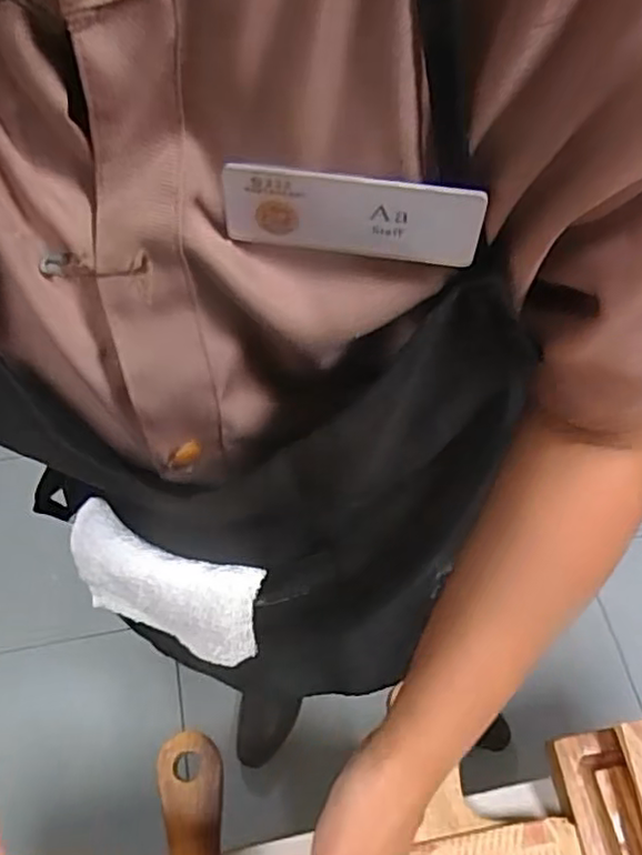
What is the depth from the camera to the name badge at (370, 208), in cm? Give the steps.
Edge pixels: (223, 198), (482, 229)
Actual size across the line of sight ≈ 7.8 cm
Size in the image = √((482 - 223)² + (229 - 198)²) = 261 px
Focal length ≈ 680 px
Depth = focal length × actual size / size in the image = 680 × 7.8 / 261 = 20.3 cm
